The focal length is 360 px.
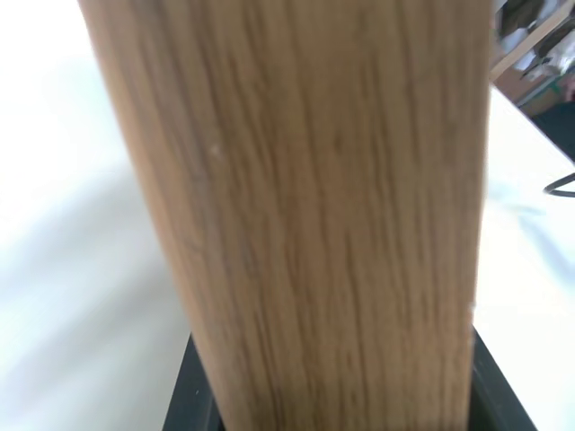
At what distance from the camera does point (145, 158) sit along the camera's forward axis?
48mm

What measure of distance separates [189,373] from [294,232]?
38 millimetres

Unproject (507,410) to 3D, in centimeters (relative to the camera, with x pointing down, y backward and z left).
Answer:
(3.3, -6.0, -3.8)

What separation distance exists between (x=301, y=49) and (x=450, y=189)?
28 mm

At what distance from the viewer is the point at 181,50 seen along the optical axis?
0.043 metres

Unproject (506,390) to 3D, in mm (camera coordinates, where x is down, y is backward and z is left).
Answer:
(32, -64, -40)

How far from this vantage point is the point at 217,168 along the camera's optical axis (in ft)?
0.159

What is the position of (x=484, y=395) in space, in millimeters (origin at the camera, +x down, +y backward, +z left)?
(32, -62, -35)

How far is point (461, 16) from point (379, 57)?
0.035 feet

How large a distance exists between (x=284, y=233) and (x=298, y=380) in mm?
25

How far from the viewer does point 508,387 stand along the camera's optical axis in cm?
6.5

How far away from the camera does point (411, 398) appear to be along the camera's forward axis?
5.8 centimetres

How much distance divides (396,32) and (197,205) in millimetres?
34

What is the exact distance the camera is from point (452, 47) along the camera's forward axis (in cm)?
4.3

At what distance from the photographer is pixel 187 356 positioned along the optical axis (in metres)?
0.072

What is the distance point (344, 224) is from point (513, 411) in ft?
0.150

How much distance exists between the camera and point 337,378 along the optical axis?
2.26 inches

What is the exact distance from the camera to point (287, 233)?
0.052 m
